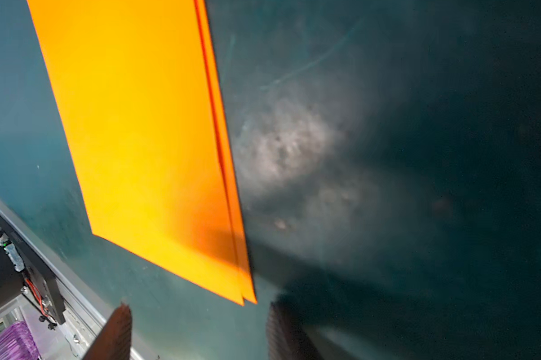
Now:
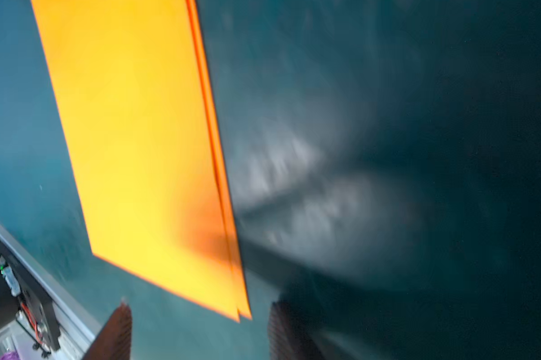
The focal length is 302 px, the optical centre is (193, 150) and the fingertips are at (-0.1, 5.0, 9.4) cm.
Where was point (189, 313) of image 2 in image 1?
[191, 293]
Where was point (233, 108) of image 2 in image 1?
[240, 82]
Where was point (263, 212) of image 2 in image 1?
[272, 197]
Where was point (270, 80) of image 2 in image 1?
[283, 48]
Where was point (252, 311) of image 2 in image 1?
[257, 296]
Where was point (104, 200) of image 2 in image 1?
[101, 179]
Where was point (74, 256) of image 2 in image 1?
[74, 234]
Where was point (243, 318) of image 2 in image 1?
[247, 302]
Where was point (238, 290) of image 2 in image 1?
[243, 277]
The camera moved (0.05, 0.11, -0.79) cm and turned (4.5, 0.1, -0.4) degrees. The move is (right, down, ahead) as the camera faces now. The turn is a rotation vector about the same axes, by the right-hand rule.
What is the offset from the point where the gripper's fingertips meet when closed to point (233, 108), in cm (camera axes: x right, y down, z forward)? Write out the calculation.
Same point in image 1: (240, 82)
Lens distortion: small
Corrected for the turn = (240, 82) rotated by (-4.5, -0.1, 0.4) degrees = (239, 107)
Disparity in x = 239 − 233 = 6 px, too small to triangulate
Estimated depth ≈ 8.6 cm
Right of the camera = (x − centre x) × depth / focal length = (233 − 193) × 8.6 / 302 = 1.1 cm
Down from the camera = (y − centre y) × depth / focal length = (108 − 150) × 8.6 / 302 = -1.2 cm
From the fingertips = (right, down, depth) − fingertips = (1.1, -1.2, 8.6) − (-0.1, 5.0, 9.4) = (1.2, -6.2, -0.8) cm
Is that point where the fingertips would close? no
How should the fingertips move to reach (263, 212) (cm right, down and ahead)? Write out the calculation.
Same point in image 1: (272, 197)
Lens distortion: small
Corrected for the turn = (272, 197) rotated by (-4.5, -0.1, 0.4) degrees = (272, 222)
Disparity in y = 222 − 212 = 10 px
Pixels from centre = 222 − 150 = 72 px
Depth = (focal length × move down − pixels from centre × move ahead) / disparity = (302 × 0.11 − 72 × (-0.79)) / 10 = (33.22 − (-56.88)) / 10 = 90.1 / 10 = 9.0 cm
Right of the camera ≈ 2.1 cm
Down from the camera ≈ 1.7 cm
From the fingertips = (right, down, depth) − fingertips = (2.1, 1.7, 9.0) − (-0.1, 5.0, 9.4) = (2.2, -3.3, -0.4) cm
Is that point where the fingertips would close? no
